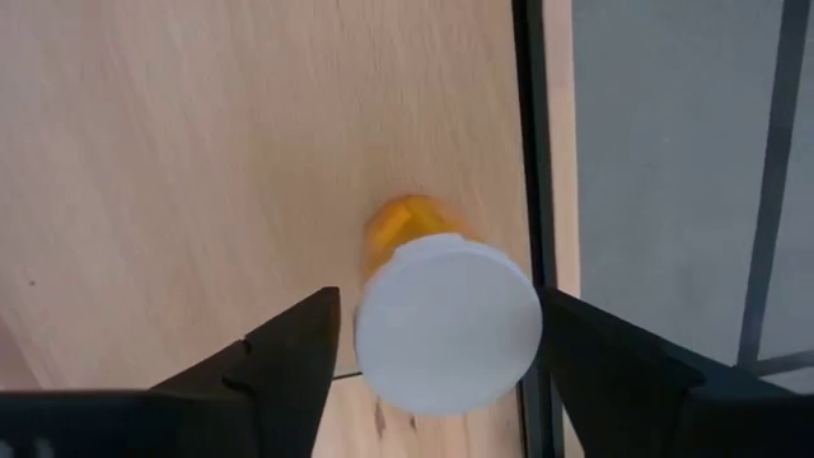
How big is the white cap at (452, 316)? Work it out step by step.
True size ≈ 4.5 cm
Endpoints: (413, 412), (482, 244)
Size in the image = √((482 - 413)² + (412 - 244)²) = 182 px
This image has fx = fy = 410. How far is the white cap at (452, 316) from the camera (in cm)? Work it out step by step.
Distance from the camera = focal length · true size / size in the image = 410 · 4.5 / 182 = 10.1 cm
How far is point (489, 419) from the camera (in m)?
0.253
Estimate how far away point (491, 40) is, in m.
0.144
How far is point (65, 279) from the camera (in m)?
0.154
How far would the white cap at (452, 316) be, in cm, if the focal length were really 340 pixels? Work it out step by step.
Distance from the camera = focal length · true size / size in the image = 340 · 4.5 / 182 = 8.4 cm
